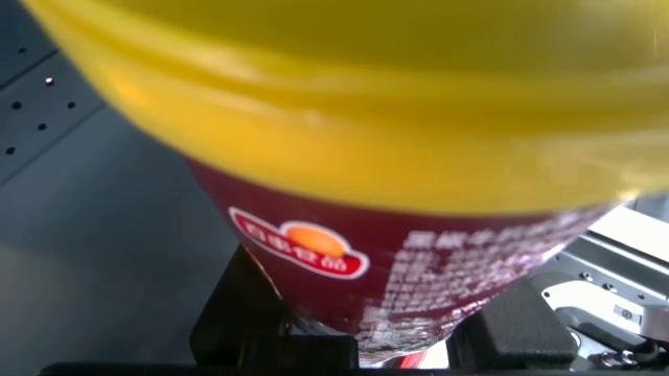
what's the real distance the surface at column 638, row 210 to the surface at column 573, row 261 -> about 4.0 in
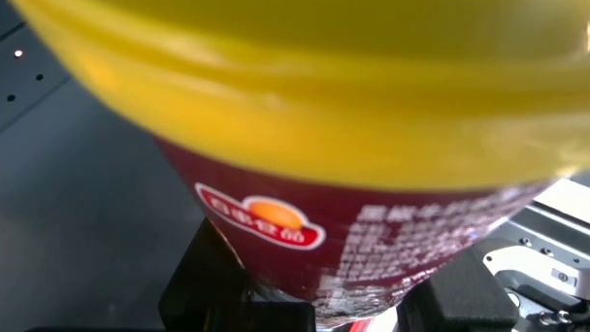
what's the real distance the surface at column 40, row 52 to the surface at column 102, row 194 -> about 4.6 in
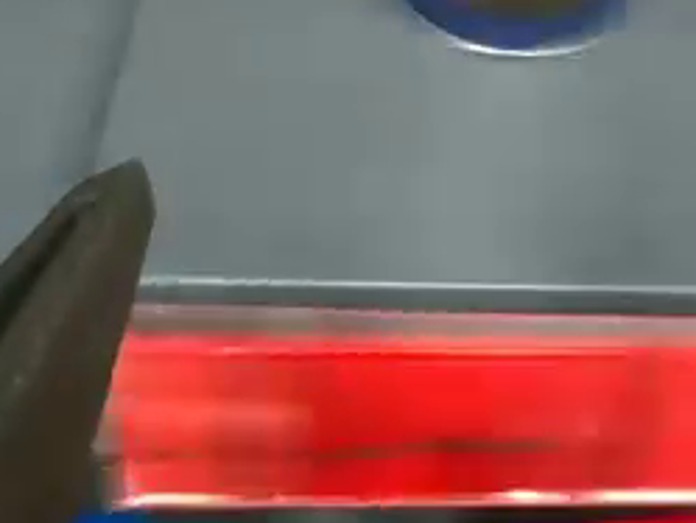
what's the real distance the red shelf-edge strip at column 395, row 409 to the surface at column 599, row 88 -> about 3.7 in
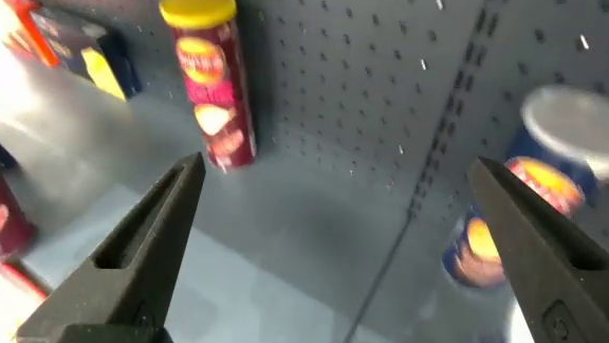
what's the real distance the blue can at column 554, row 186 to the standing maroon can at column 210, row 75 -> about 12.2 in
